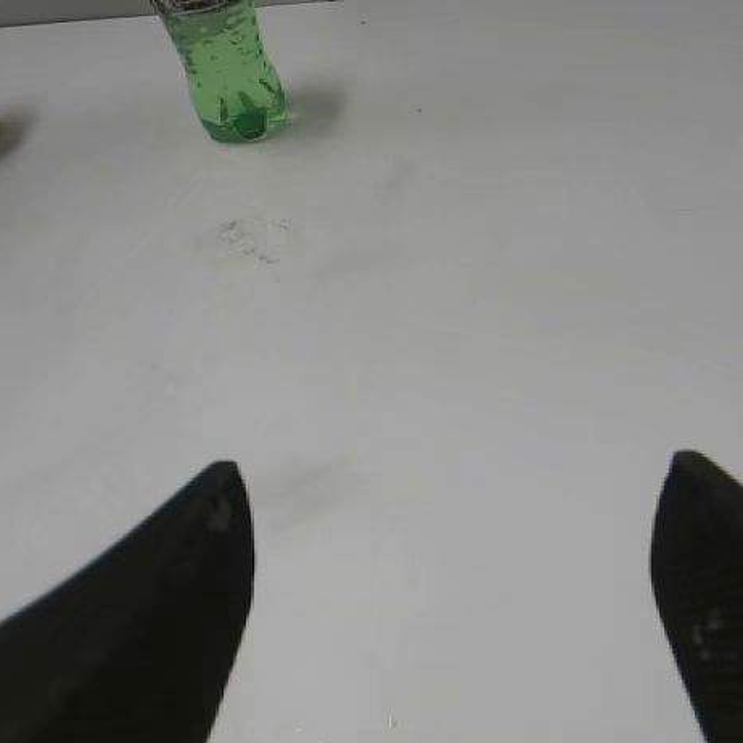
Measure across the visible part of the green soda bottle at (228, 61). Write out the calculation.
Physical size ~ 5.0 cm
Edge pixels: (189, 77), (262, 48)
Size in pixels = sqrt((262 - 189)**2 + (77 - 48)**2) = 79 px
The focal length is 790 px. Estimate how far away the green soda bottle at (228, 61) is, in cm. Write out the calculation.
Distance from the camera = focal length * physical size / size in pixels = 790 * 5.0 / 79 = 50.0 cm
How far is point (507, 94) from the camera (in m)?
0.549
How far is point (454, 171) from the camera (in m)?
0.507
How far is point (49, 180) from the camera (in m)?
0.524
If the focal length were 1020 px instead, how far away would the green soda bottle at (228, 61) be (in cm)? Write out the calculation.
Distance from the camera = focal length * physical size / size in pixels = 1020 * 5.0 / 79 = 64.6 cm
